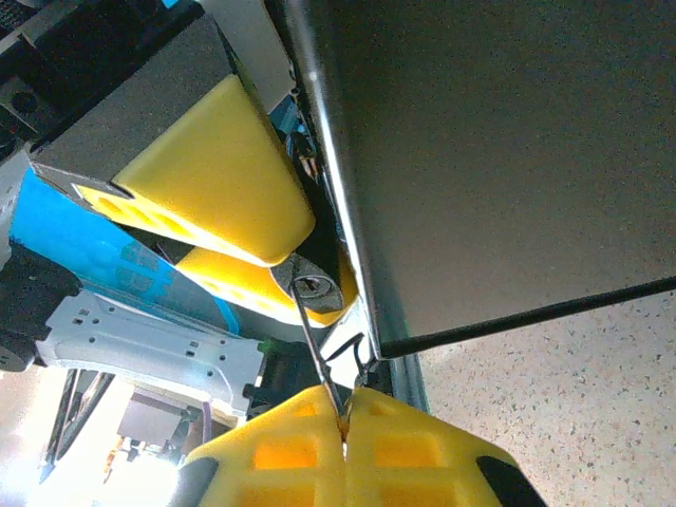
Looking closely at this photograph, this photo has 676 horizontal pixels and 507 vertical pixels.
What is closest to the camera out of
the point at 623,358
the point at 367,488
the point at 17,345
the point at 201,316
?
the point at 367,488

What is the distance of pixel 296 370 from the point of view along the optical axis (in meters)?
0.41

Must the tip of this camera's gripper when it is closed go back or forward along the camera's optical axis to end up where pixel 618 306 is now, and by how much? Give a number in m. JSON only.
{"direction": "forward", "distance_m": 0.154}

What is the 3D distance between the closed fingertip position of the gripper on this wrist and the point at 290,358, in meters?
0.34

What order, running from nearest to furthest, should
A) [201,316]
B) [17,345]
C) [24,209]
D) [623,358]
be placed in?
[623,358], [17,345], [24,209], [201,316]

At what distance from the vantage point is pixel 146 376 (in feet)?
1.24

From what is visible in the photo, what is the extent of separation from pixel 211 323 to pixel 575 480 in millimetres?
668

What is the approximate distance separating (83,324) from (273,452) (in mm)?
377

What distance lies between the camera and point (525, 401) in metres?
0.28

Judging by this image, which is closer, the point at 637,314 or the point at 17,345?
the point at 637,314

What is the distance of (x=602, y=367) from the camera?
24.0 cm

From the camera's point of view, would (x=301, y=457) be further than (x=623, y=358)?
No

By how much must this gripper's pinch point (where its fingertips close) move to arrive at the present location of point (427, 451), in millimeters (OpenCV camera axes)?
(14, -2, -23)

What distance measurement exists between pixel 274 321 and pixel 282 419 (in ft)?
2.40

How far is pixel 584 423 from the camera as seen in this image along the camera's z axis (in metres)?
0.23

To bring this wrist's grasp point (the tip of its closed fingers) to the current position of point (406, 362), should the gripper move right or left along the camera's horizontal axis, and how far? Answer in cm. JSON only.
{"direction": "right", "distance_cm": 7.3}

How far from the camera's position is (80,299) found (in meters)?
0.39

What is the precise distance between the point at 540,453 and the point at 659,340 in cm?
9.7

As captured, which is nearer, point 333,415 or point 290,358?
point 333,415

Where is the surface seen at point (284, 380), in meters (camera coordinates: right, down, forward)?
(-0.054, 0.120, 0.403)

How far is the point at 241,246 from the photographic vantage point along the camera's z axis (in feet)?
0.34

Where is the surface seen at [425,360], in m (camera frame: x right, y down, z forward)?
(0.089, 0.107, 0.429)

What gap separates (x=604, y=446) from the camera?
0.721ft

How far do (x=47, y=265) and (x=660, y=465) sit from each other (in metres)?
0.48

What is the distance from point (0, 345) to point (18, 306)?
3.5cm

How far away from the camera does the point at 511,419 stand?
11.29 inches

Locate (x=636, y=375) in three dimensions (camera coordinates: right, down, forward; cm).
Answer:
(15.9, 6.3, 22.0)
